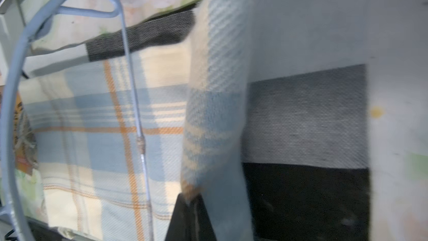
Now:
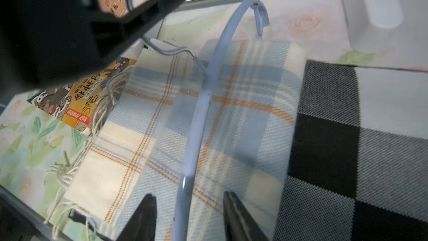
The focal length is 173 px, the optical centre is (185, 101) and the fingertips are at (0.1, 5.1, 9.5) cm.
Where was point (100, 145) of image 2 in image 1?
[48, 182]
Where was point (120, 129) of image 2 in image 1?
[51, 165]
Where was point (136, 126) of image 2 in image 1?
[58, 159]
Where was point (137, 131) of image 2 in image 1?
[61, 162]
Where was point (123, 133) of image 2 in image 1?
[54, 167]
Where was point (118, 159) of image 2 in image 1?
[64, 188]
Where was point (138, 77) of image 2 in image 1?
[33, 113]
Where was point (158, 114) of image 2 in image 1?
[66, 142]
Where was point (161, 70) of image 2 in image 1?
[42, 99]
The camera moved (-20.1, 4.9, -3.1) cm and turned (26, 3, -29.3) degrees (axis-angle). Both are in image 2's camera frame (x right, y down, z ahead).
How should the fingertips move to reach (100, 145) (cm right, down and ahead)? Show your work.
Match in image 1: (48, 182)
Lens distortion: small
Corrected for the turn = (48, 182) rotated by (-26, -3, 29.3) degrees = (-62, 190)
Parallax in x = -62 - 100 = -162 px
Pixels from centre = -62 - 185 = -247 px
Depth = (focal length × move right - pixels from centre × move ahead) / parallax = (173 × (-20.1) - (-247) × (-3.1)) / (-162) = (-3477.3 - 765.7) / (-162) = -4243 / (-162) = 26.2 cm
Right of the camera ≈ -12.8 cm
Down from the camera ≈ 6.2 cm
Offset = (right, down, depth) - fingertips = (-12.8, 6.2, 26.2) - (0.1, 5.1, 9.5) = (-12.9, 1.1, 16.7) cm
If I closed now, would that point be between the fingertips? no
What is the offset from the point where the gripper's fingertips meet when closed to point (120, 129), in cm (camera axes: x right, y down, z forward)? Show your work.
Match in image 1: (51, 165)
Lens distortion: small
Corrected for the turn = (51, 165) rotated by (-26, -3, 29.3) degrees = (-36, 171)
Parallax in x = -36 - 120 = -156 px
Pixels from centre = -36 - 185 = -221 px
Depth = (focal length × move right - pixels from centre × move ahead) / parallax = (173 × (-20.1) - (-221) × (-3.1)) / (-156) = (-3477.3 - 685.1) / (-156) = -4162.4 / (-156) = 26.7 cm
Right of the camera ≈ -9.9 cm
Down from the camera ≈ 4.1 cm
Offset = (right, down, depth) - fingertips = (-9.9, 4.1, 26.7) - (0.1, 5.1, 9.5) = (-10.0, -1.0, 17.2) cm
If I closed now, would that point be between the fingertips? no
